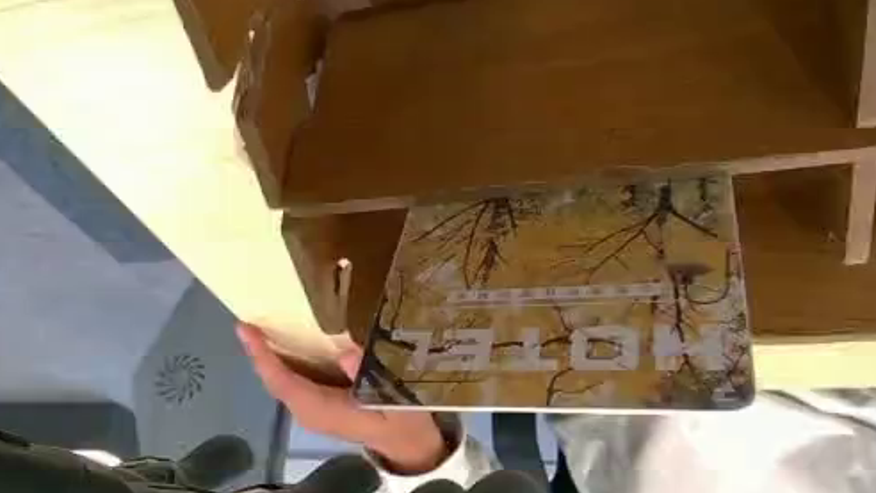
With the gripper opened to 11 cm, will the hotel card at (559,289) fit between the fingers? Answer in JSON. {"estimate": true}
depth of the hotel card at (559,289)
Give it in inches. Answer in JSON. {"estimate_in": 4.6}
